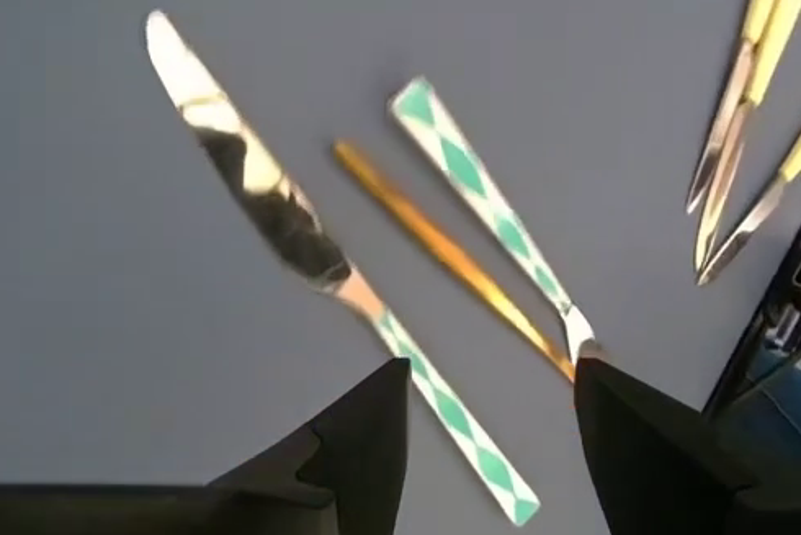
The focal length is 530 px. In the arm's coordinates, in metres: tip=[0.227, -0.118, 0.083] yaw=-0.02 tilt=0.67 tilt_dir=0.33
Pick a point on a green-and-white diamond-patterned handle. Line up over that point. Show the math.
Green-and-white diamond-patterned handle: pixel (448, 409)
Where the gripper would land: (316, 314)
Gap right in the picture ≈ 0.053 m
Gap up in the picture ≈ -0.044 m
Picture right, in the arm's axes = (cos(yaw), sin(yaw)) = (cos(-0.02), sin(-0.02)) = (1.000, -0.020)
Picture up, in the arm's axes = (-sin(yaw), cos(yaw)) = (0.020, 1.000)
Move = gap right * picture right + gap up * picture up = 0.053 * (1.000, -0.020) + (-0.044) * (0.020, 1.000) = (0.052, -0.045) m
Target = tip + move = (0.227, -0.118) + (0.052, -0.045) = (0.279, -0.163) m
Distance to move = sqrt(0.052^2 + (-0.045)^2) = 0.069 m
Lined up before the move (within 0.02 m)? 0.069 >= 0.02, so no
